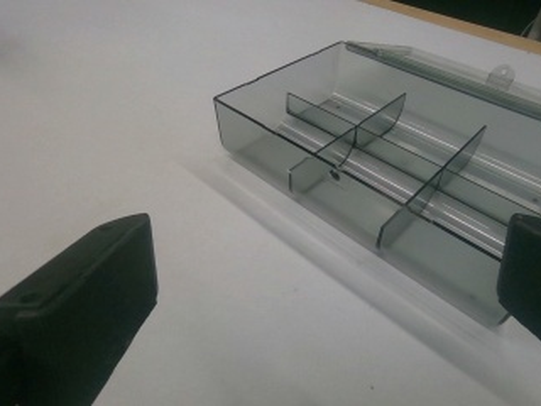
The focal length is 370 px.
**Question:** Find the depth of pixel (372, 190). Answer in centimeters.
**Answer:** 15.8

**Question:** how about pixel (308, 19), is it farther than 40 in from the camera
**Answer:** Nope.

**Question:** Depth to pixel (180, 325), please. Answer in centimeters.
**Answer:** 16.4

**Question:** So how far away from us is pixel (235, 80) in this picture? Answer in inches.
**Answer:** 12.8

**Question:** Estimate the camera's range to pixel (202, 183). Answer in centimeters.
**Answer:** 23.0

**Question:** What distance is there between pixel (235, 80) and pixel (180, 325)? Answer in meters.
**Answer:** 0.230

